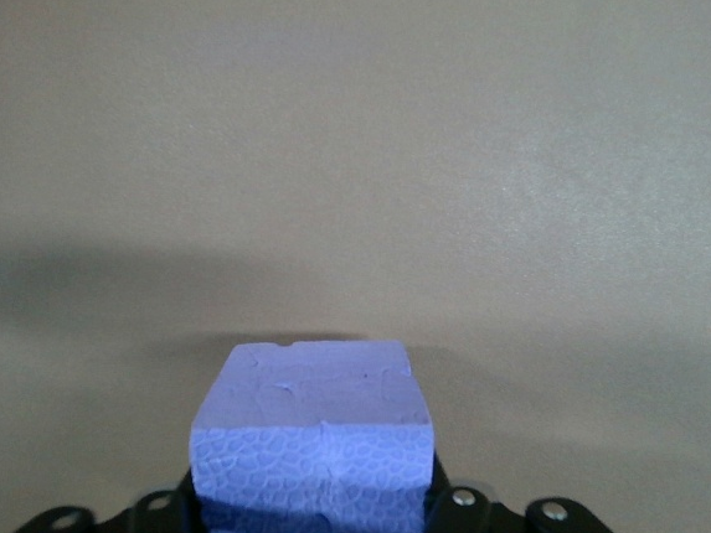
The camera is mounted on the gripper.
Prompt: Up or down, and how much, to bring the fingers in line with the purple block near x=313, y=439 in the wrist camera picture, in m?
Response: Seen from the wrist camera, the purple block near x=313, y=439 sits off the gripper axis vertically, at 0.028 m up.

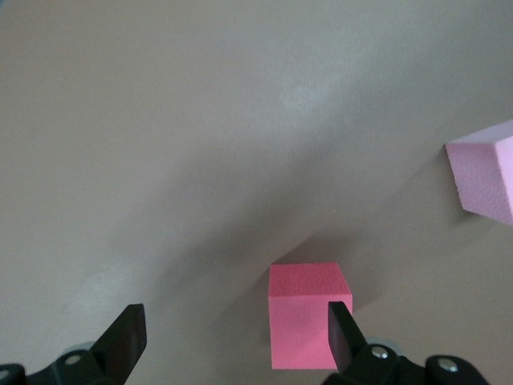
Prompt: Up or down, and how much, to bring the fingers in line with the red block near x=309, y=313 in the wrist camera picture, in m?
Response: Seen from the wrist camera, the red block near x=309, y=313 sits off the gripper axis vertically, at 0.028 m down.

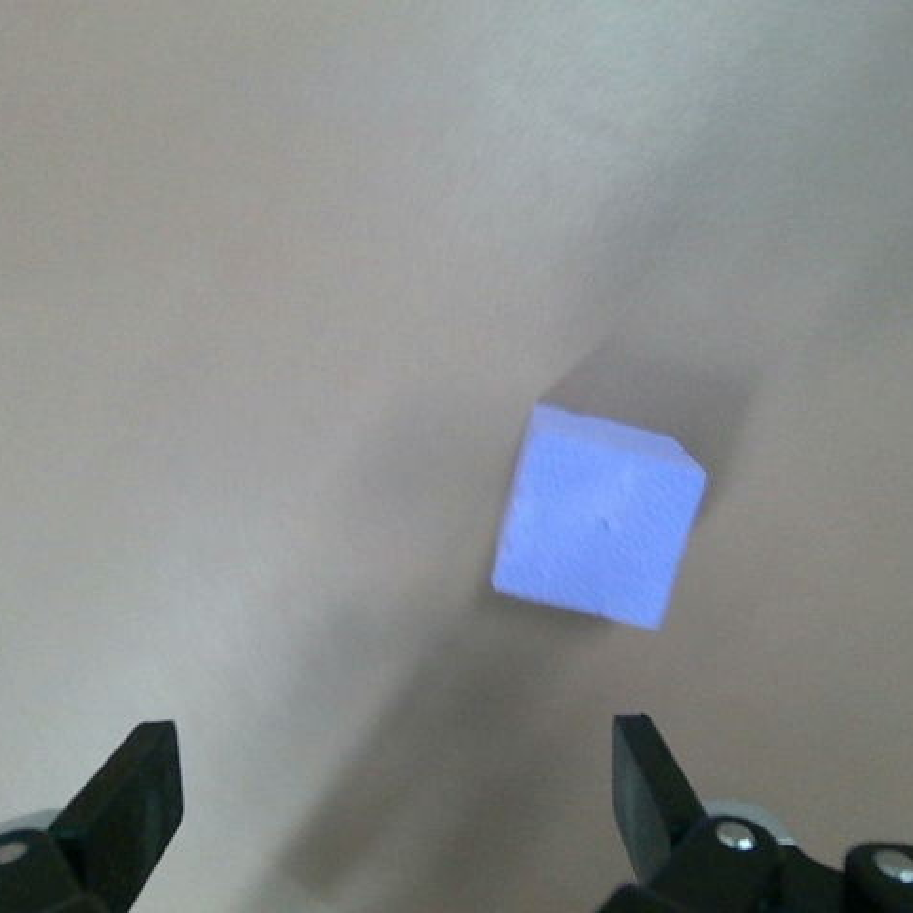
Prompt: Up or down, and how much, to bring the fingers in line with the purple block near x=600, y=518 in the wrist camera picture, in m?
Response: Seen from the wrist camera, the purple block near x=600, y=518 sits off the gripper axis vertically, at 0.031 m up.

